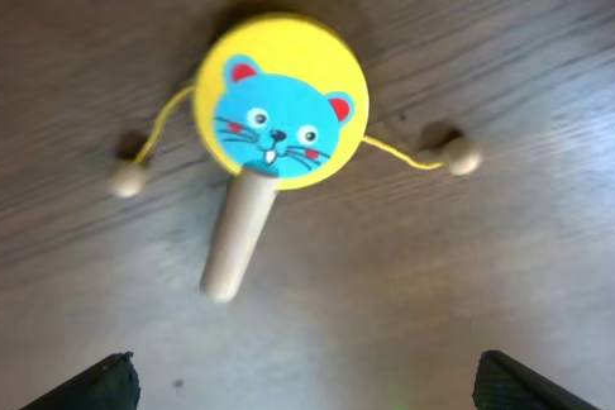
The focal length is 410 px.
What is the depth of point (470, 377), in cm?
23.8
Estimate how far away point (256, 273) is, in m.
0.18
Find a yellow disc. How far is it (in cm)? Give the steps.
Location: (280, 105)
Edge pixels: (199, 71), (365, 127)
Apparent span = sqrt((365 - 199)**2 + (127 - 71)**2) = 175 px
Actual span ~ 4.9 cm
Depth = focal length * actual span / apparent span = 410 * 4.9 / 175 = 11.5 cm
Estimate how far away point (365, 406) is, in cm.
25.8
